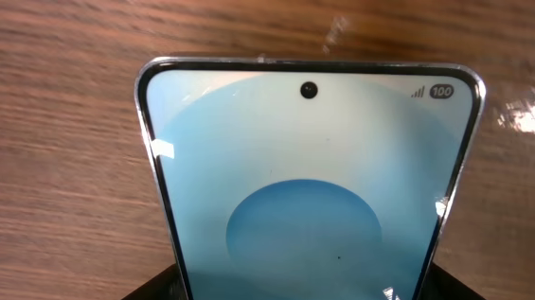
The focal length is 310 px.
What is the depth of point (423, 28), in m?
0.071
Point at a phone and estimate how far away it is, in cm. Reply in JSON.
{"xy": [307, 150], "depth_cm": 6.9}
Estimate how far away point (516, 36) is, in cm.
7.1
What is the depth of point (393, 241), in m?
0.080
